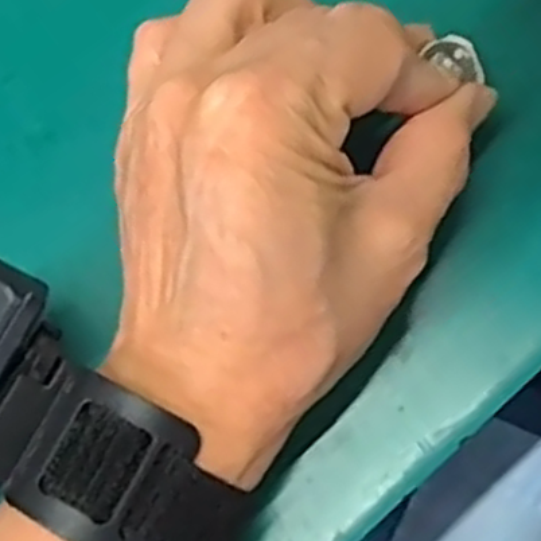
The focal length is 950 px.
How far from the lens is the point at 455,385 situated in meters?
0.27

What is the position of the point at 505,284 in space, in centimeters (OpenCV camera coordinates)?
(6.7, 0.4, 27.4)

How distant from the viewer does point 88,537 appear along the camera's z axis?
8.27 inches

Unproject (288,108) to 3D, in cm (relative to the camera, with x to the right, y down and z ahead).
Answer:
(0.4, -3.5, 20.5)

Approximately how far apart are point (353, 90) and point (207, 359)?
2.75 inches

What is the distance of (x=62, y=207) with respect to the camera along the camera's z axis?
29.6 cm

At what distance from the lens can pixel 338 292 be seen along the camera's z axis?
218 mm

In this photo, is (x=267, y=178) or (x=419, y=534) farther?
(x=419, y=534)

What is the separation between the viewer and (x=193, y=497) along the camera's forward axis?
8.54 inches

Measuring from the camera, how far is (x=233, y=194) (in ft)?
0.68

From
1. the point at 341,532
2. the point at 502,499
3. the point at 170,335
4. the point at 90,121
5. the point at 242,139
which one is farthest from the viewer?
the point at 502,499

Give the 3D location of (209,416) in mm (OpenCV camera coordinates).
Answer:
(-14, 34, 221)

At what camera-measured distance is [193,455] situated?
218mm

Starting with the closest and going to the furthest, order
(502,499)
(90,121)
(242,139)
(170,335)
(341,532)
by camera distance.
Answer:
(242,139), (170,335), (341,532), (90,121), (502,499)

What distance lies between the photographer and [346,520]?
0.854 ft

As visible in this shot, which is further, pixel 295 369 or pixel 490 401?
pixel 490 401

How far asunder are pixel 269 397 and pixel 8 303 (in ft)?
0.22

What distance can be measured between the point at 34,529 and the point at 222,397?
0.05 m

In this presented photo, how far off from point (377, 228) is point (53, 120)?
0.431 feet

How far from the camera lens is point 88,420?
0.21 m

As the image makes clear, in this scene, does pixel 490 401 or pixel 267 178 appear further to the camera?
pixel 490 401

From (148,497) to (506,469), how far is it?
10.36 inches

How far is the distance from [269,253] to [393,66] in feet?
0.17
